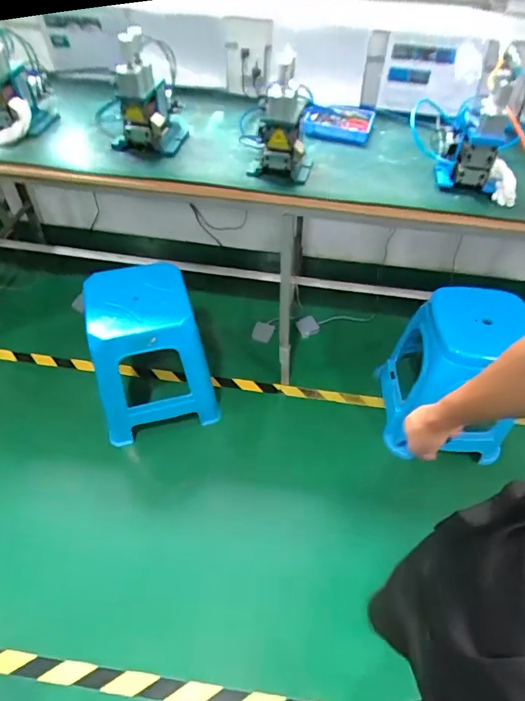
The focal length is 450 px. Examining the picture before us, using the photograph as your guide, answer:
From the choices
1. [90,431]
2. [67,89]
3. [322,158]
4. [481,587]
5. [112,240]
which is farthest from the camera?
[112,240]

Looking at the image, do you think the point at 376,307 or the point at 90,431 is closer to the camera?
the point at 90,431

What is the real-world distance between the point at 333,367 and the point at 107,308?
2.959 ft

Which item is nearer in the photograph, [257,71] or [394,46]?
[394,46]

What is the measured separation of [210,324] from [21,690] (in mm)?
1149

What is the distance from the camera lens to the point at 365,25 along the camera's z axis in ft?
3.445

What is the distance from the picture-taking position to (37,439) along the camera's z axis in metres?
1.594

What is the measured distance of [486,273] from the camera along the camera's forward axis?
190.2 centimetres

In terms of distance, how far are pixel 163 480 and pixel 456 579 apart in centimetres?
126.2

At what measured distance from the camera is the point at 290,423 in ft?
5.193

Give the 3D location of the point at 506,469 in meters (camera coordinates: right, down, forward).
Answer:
(0.799, 0.390, 1.471)

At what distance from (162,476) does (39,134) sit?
1.114 metres

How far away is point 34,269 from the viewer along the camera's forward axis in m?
1.961

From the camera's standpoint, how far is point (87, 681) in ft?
3.529

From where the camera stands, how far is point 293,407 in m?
1.580

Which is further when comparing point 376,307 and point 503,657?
point 376,307

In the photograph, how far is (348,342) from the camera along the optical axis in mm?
1747

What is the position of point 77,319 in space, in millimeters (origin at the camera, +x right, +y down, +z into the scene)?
(-692, -117, 1682)

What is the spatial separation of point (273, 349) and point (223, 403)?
304 millimetres

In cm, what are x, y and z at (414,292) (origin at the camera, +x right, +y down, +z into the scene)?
(54.0, -20.5, 159.4)

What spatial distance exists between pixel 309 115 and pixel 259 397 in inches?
35.42

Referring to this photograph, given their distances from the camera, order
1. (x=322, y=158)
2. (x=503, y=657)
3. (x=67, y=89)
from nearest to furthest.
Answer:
(x=503, y=657)
(x=322, y=158)
(x=67, y=89)

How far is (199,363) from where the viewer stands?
1.325 meters
